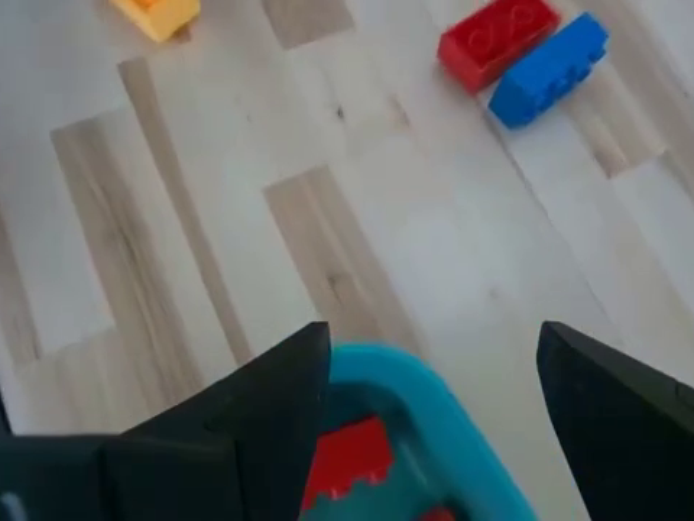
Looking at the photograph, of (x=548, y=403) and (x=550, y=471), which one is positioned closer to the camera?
(x=548, y=403)

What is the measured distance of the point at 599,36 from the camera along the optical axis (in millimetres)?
238

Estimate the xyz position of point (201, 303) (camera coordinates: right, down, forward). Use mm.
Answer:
(-69, 21, 232)

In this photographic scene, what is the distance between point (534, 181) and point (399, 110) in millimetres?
84

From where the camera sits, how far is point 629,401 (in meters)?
0.07

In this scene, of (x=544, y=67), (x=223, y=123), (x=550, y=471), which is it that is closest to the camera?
(x=550, y=471)

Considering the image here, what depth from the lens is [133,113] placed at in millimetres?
258

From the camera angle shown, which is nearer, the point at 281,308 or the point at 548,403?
the point at 548,403

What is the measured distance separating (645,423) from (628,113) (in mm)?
259

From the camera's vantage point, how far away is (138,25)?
27.2cm

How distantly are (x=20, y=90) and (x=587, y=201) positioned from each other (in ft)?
1.01

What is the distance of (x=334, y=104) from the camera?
26.1 centimetres

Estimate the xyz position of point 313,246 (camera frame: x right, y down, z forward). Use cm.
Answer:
(-1.6, -0.7, 23.9)

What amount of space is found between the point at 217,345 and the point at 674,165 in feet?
0.88

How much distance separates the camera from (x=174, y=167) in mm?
250

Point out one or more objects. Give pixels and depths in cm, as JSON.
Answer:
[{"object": "red block", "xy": [350, 456], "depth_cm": 18.7}]

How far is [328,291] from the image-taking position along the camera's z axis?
233 millimetres

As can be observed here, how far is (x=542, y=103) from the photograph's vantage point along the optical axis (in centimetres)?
23.9
